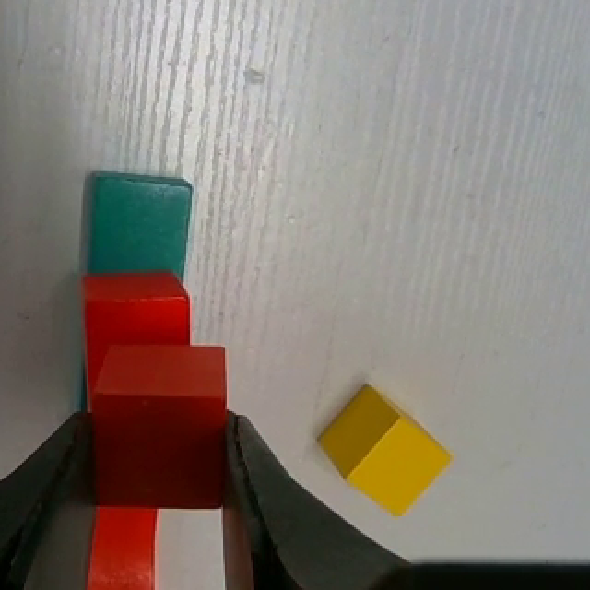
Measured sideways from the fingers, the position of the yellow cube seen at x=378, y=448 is 2.4 inches to the right.
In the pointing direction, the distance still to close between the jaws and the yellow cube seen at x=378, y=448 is 1.2 inches.
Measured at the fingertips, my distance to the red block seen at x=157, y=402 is 0.5 inches.
